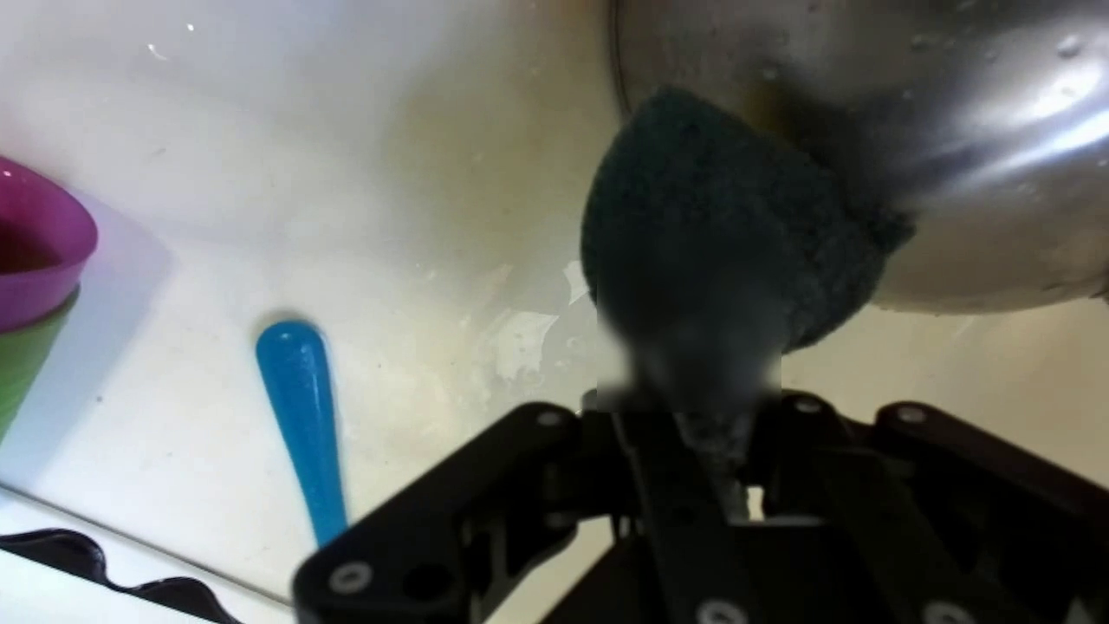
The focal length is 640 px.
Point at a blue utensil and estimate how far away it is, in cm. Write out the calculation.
Location: (304, 415)
Opposite edges: (282, 438), (336, 422)
Size in pixels = √((336 - 282)² + (438 - 422)²) = 56 px
Physical size ≈ 2.0 cm
Distance = focal length · physical size / size in pixels = 640 · 2.0 / 56 = 22.9 cm
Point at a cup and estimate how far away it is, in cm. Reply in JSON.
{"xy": [40, 294], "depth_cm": 15.6}
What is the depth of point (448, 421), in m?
0.25
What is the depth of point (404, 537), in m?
0.09
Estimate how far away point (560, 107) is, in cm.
22.0
